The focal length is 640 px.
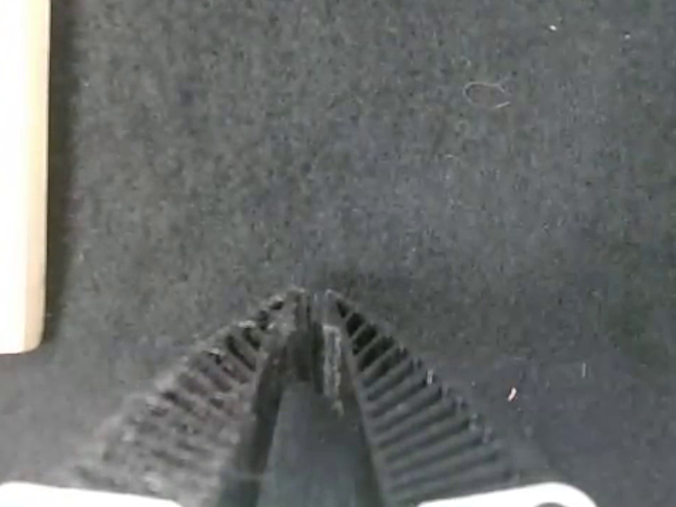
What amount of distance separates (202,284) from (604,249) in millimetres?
89

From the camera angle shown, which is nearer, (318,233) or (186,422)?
(186,422)

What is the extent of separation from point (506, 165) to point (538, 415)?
2.17 inches

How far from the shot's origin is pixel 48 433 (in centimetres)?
14.1

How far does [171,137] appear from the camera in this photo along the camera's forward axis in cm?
14.0

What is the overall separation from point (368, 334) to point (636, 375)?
6.9 cm

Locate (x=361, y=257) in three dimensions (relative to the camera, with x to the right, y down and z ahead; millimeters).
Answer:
(5, 1, 141)

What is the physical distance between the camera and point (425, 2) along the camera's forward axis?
0.455 feet

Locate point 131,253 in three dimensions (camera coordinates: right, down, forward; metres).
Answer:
(-0.045, 0.000, 0.141)

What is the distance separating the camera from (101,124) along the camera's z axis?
139mm

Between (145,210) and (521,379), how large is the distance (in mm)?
90

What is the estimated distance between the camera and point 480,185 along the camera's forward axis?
0.463 ft

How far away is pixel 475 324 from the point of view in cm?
14.2

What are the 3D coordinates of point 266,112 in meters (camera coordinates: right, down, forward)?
(-0.016, -0.031, 0.140)

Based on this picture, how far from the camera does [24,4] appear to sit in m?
0.132

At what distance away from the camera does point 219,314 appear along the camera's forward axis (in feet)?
0.463

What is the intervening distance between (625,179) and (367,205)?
58 millimetres

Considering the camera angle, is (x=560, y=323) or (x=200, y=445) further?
(x=560, y=323)

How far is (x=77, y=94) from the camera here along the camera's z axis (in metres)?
0.139

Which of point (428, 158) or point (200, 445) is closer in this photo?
point (200, 445)
